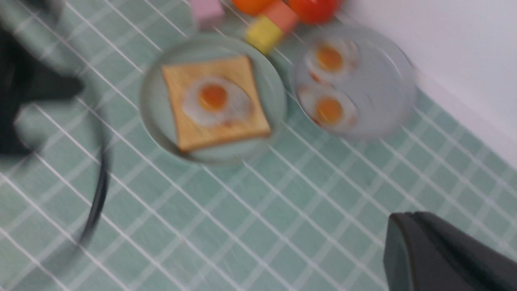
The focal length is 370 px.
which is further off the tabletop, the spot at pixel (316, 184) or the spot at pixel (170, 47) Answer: the spot at pixel (170, 47)
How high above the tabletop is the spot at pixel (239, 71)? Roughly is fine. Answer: approx. 2 cm
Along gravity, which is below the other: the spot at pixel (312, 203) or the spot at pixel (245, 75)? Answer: the spot at pixel (312, 203)
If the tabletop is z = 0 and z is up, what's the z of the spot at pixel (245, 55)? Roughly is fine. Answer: approx. 2 cm
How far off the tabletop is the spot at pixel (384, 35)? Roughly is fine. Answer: approx. 2 cm
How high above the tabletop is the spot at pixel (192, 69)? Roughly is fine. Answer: approx. 2 cm
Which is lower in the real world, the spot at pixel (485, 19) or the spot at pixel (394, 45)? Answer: the spot at pixel (394, 45)
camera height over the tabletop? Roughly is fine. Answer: approx. 46 cm
